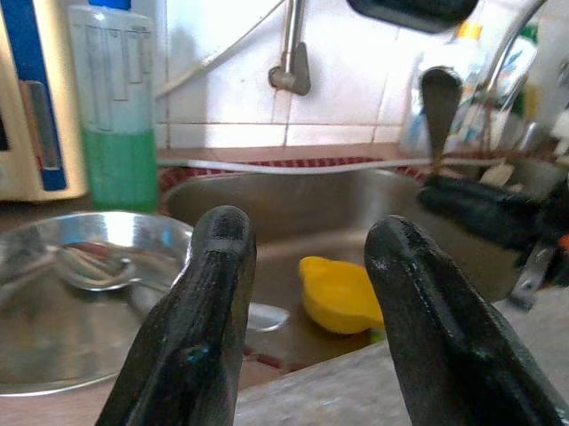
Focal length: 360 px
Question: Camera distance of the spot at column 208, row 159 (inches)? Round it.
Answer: ~20 in

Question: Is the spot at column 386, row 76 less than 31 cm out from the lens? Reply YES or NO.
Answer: NO

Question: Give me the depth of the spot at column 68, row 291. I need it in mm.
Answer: ~235 mm

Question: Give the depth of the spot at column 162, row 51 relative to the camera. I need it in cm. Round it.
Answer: ~45 cm

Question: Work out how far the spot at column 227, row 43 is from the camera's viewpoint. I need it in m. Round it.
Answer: ~0.47 m

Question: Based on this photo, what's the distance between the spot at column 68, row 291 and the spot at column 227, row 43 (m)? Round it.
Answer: ~0.37 m

